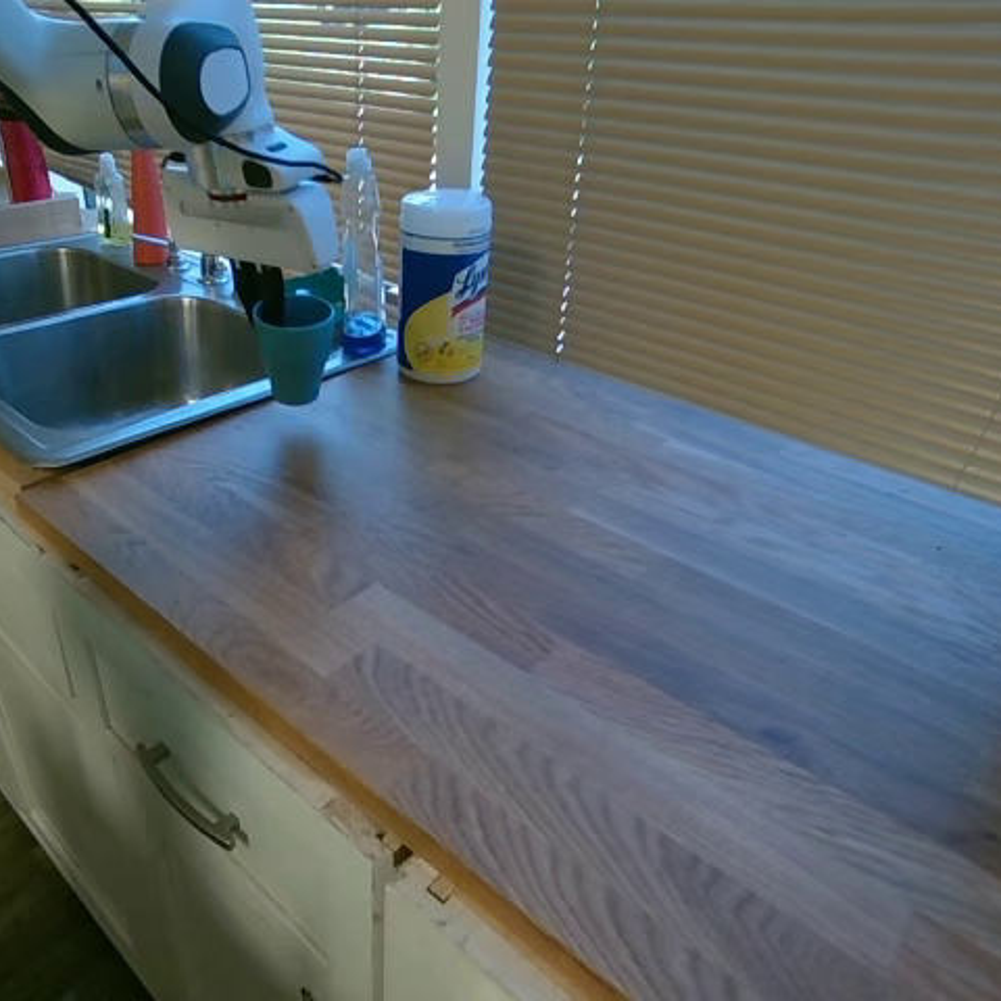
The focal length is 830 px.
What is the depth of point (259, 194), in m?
0.740
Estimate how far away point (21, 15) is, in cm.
60.7
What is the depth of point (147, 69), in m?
0.607
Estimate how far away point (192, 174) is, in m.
0.754
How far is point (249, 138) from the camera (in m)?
0.725
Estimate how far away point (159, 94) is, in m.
0.613
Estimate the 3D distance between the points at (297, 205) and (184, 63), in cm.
15.2
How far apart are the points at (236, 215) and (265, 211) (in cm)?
4.0
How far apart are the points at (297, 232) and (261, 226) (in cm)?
4.4
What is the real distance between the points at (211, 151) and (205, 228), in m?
0.104
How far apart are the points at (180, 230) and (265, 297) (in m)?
0.113
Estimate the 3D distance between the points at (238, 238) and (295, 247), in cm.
7.2
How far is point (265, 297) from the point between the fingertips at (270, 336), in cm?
5.5
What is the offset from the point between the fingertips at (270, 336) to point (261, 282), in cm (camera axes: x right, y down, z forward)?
-0.1, -4.4, -5.4
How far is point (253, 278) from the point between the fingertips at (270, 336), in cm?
7.1
